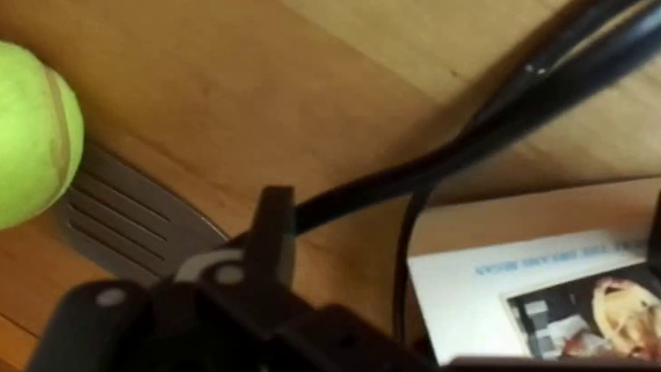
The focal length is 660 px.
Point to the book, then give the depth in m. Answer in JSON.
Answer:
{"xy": [476, 292], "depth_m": 0.178}

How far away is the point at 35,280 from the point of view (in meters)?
0.326

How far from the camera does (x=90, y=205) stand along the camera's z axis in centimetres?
27.0

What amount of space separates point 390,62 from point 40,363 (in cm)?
11.7

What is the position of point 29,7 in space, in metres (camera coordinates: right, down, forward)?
(-0.100, -0.060, 0.221)

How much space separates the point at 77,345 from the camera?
0.324 feet

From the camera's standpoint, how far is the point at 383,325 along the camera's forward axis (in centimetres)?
25.2

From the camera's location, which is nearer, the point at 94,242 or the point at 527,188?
the point at 527,188

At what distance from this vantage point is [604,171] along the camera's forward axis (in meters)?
0.175

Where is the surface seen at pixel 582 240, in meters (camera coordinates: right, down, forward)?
(0.064, 0.014, 0.169)

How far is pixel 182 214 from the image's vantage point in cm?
25.5

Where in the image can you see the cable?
(395, 178)

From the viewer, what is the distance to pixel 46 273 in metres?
0.319

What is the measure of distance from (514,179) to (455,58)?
0.041 meters

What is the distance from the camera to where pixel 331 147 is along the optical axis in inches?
8.19

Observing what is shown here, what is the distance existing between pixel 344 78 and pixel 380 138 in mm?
22

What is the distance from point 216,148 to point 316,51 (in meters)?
0.060

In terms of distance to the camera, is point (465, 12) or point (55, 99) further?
point (55, 99)

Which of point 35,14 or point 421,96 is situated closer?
point 421,96
